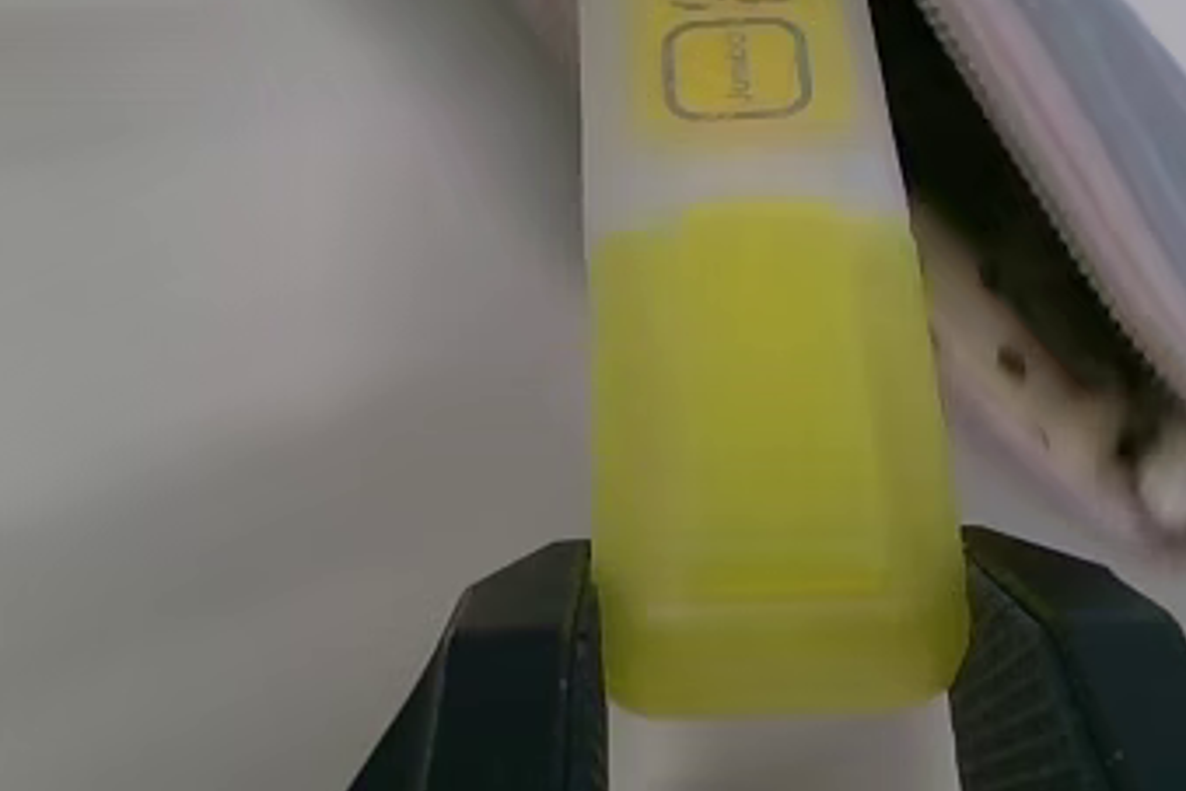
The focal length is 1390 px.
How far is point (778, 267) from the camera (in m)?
0.101
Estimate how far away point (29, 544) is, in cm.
13.2
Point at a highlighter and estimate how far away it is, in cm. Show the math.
Pixel: (736, 267)
Endpoints: (584, 205), (902, 184)
Apparent size = sqrt((902 - 584)^2 + (205 - 184)^2) = 319 px
Actual size: about 2.5 cm
Depth = focal length * actual size / apparent size = 1390 * 2.5 / 319 = 10.9 cm
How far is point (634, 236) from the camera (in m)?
0.103
